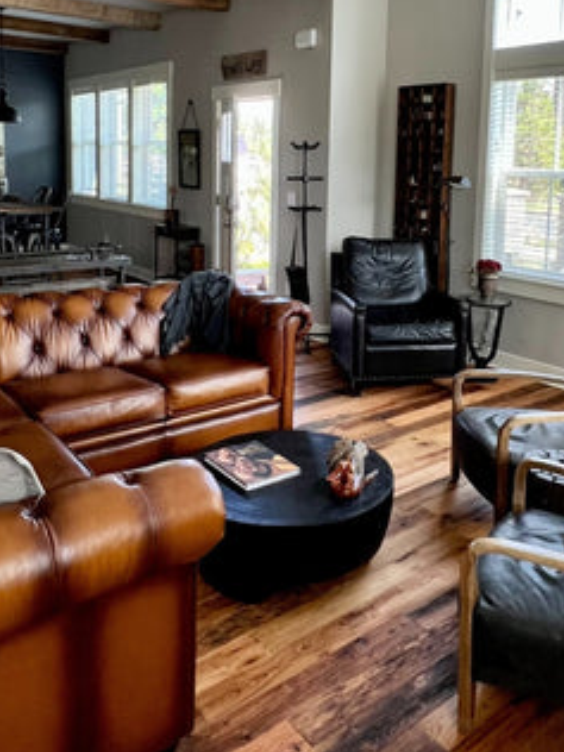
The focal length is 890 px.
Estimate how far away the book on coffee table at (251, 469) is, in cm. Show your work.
Opposite edges: (203, 455), (300, 474)
True size ≈ 36.7 cm
Size in pixels = √((300 - 203)² + (474 - 455)²) = 99 px
Depth = focal length · true size / size in pixels = 890 · 36.7 / 99 = 329.9 cm
